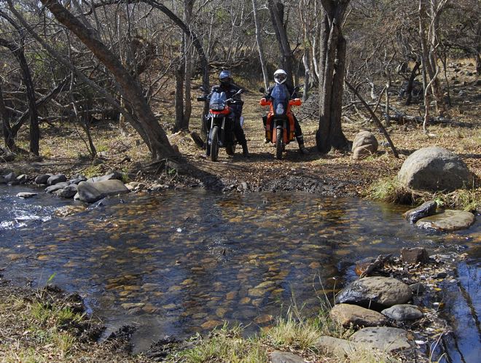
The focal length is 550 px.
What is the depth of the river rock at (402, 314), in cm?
452.3
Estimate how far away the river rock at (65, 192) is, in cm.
967.2
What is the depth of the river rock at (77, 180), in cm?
1041.4
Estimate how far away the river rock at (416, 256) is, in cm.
567.6
